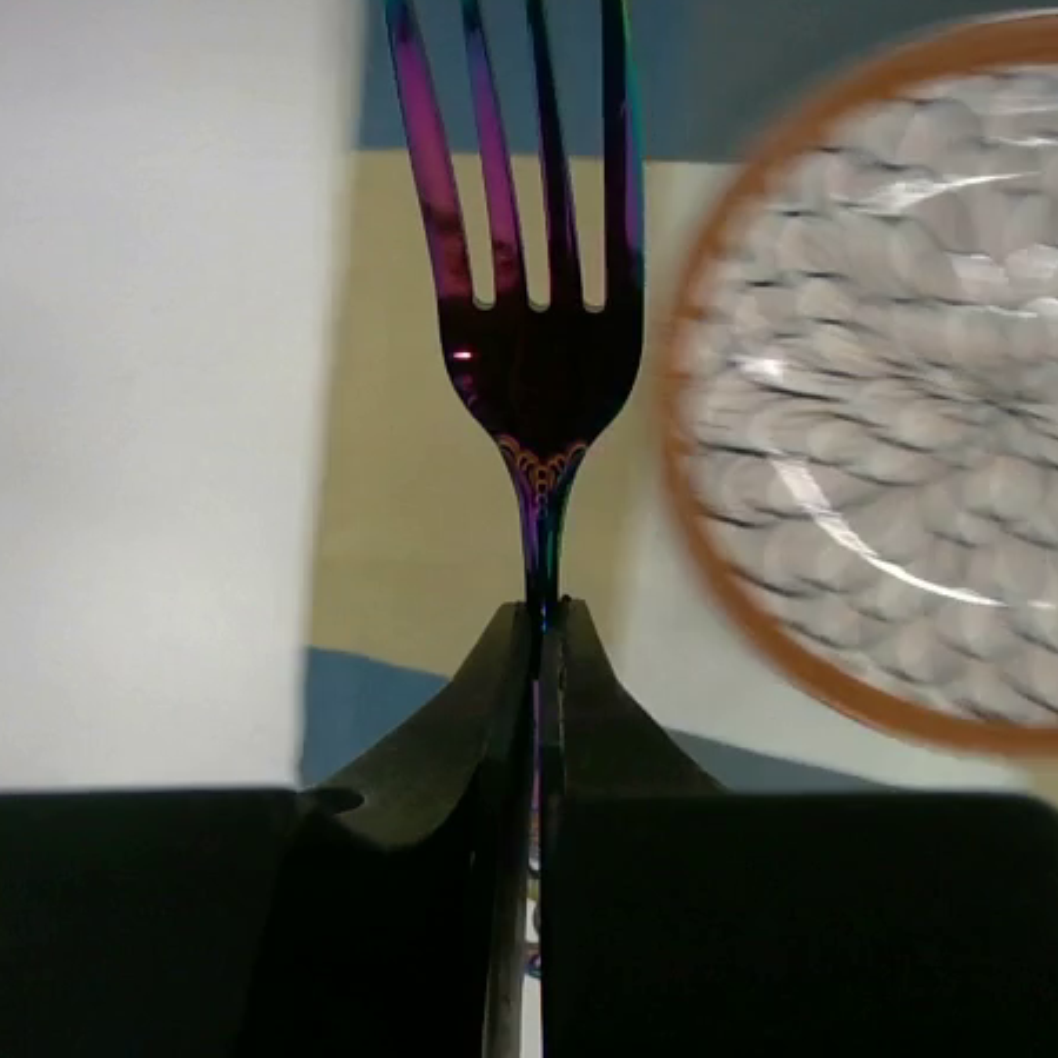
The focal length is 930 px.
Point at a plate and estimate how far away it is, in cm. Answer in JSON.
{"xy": [995, 346], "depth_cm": 27.6}
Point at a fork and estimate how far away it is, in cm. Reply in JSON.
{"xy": [546, 375], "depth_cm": 12.7}
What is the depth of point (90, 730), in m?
0.43
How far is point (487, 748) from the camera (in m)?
0.09
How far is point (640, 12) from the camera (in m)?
0.30
